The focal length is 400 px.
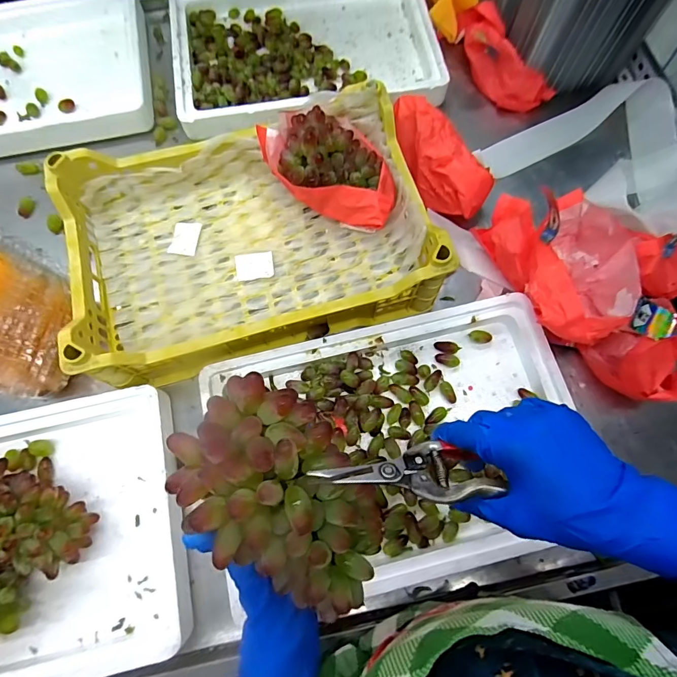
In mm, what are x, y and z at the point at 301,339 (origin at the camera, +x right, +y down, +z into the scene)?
(-50, 1, 554)

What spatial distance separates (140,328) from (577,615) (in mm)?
529

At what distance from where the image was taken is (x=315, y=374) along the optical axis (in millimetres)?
529

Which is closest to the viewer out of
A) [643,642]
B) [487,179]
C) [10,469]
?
[643,642]

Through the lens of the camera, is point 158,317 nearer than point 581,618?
No

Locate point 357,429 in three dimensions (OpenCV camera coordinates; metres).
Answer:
(0.023, 0.115, 0.513)

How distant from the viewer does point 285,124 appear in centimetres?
55.2

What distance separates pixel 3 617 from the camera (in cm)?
42.1

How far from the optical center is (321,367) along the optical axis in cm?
52.7

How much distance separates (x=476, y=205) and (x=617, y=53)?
404 millimetres

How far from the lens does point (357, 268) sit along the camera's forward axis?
0.56m

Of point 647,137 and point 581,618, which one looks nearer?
point 581,618

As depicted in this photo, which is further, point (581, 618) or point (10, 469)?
point (10, 469)

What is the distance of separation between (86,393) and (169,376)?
122 millimetres

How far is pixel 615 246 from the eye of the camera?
1.722 ft

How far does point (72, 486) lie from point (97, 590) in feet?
0.41

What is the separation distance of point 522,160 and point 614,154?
148 millimetres

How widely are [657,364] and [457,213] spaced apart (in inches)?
12.67

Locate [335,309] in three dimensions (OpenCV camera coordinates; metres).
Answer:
(-0.004, -0.035, 0.489)

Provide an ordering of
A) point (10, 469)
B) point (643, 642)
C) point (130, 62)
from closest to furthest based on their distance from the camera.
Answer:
1. point (643, 642)
2. point (10, 469)
3. point (130, 62)

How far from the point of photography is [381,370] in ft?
1.80

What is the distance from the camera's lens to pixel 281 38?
732 mm

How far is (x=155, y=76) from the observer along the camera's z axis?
2.416 feet
